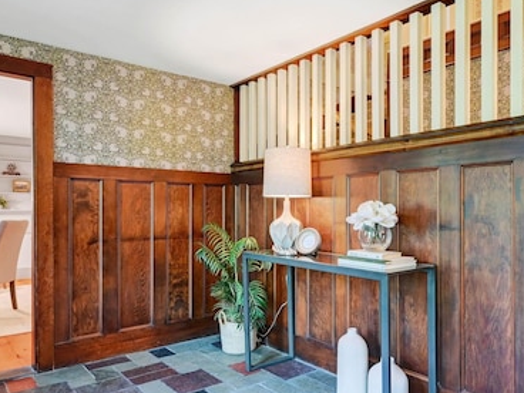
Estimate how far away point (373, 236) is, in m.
2.27
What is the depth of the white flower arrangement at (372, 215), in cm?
225.3
